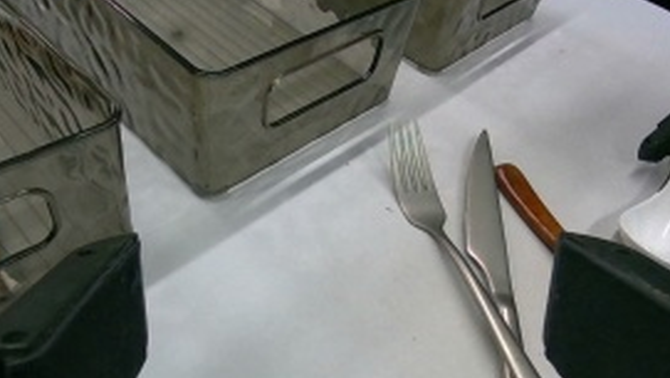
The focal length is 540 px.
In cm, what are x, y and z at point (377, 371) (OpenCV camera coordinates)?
(1.8, 7.8, 22.4)

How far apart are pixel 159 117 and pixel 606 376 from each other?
227 mm

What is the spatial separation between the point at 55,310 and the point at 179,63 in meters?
0.170

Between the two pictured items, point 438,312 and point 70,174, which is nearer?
point 70,174

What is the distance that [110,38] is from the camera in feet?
0.844

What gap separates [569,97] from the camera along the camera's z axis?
393mm

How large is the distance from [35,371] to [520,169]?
0.310m

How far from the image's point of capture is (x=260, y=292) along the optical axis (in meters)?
0.240

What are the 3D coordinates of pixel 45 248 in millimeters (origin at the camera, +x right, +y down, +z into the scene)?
(-112, 23, 200)

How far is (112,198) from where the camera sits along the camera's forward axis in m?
0.212

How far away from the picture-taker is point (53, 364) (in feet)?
0.204

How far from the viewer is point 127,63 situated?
0.257 meters

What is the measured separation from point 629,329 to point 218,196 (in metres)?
0.222

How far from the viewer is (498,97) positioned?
1.238 ft

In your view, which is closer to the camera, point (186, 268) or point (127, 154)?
point (186, 268)

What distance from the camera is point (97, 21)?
0.259 meters

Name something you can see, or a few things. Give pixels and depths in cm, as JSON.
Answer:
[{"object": "white spoon", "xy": [666, 226], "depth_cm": 30.2}]

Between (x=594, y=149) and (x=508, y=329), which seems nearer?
(x=508, y=329)
